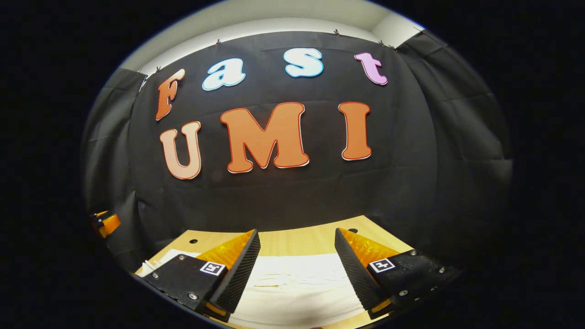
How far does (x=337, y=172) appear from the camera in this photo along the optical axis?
0.657 metres

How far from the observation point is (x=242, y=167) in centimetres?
59.8

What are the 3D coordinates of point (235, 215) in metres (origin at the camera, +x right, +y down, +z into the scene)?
(-0.288, 0.267, 0.656)

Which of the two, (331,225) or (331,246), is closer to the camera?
(331,246)

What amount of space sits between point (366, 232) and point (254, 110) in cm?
79.5

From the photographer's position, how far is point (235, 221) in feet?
2.180

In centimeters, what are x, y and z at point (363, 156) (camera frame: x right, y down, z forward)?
(33.6, -6.6, 64.9)

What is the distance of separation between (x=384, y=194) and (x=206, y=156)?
3.160ft

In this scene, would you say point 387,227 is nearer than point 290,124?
No

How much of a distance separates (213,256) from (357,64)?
0.898m

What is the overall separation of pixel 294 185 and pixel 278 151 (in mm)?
185

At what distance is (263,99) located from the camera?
538mm

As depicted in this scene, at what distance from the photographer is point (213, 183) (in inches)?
23.85

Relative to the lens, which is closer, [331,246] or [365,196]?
[331,246]

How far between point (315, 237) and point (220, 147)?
0.625 meters

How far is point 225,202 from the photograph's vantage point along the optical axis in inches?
24.93

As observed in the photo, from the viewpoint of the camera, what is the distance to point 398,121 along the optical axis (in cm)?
61.9

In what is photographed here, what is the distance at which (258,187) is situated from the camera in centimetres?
63.2

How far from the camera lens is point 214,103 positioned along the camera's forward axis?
1.726 ft

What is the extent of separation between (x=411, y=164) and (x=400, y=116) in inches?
12.17

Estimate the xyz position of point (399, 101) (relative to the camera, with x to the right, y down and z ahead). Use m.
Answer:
(0.598, -0.429, 0.584)
